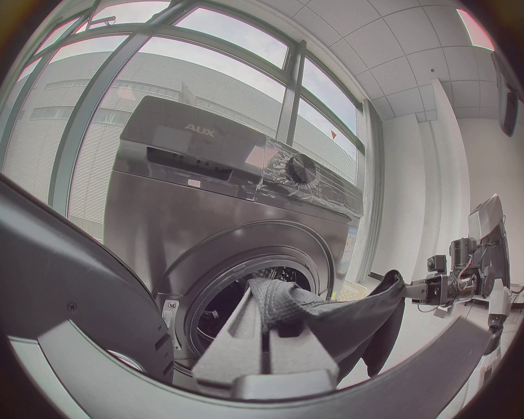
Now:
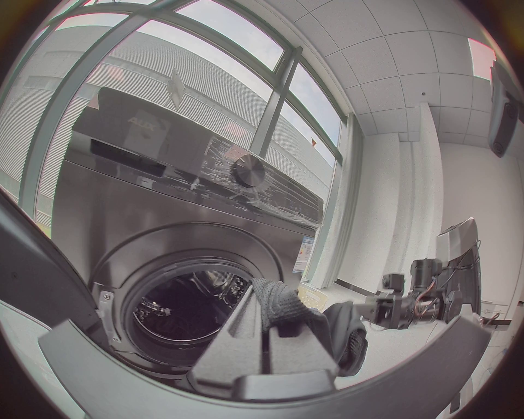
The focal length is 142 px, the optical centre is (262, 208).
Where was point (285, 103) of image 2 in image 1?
[300, 99]
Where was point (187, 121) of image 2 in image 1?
[241, 125]
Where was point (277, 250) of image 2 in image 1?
[329, 242]
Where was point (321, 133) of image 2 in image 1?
[340, 124]
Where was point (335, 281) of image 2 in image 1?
[368, 274]
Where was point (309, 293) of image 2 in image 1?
[348, 287]
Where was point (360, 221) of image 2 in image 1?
[389, 209]
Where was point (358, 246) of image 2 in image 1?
[389, 236]
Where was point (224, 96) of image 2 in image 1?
[241, 101]
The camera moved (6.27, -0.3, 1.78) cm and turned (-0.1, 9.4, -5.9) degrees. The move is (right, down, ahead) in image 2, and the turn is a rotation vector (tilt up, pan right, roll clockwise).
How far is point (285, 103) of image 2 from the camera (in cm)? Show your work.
Same point in image 1: (300, 99)
Lens distortion: too large to triangulate
Depth by eye ≈ 125.0 cm
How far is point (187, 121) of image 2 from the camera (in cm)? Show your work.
Same point in image 1: (241, 125)
Lens distortion: too large to triangulate
Depth by eye ≈ 18.1 cm
